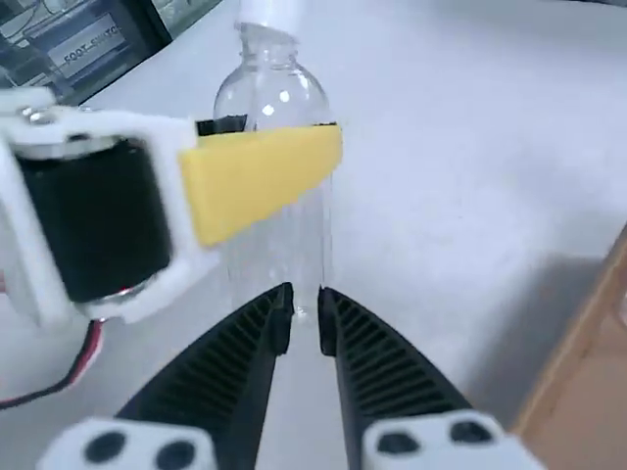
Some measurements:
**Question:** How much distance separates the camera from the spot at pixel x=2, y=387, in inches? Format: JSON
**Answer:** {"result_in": 11.0}

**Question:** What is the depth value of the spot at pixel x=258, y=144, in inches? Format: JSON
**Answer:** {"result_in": 4.8}

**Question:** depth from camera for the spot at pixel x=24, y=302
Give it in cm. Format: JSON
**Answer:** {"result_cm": 10.8}

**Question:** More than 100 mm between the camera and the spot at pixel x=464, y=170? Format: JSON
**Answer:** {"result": true}

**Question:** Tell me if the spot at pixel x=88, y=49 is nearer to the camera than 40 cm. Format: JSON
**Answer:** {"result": false}

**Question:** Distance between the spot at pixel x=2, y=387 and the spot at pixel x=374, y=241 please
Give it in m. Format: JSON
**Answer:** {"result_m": 0.254}

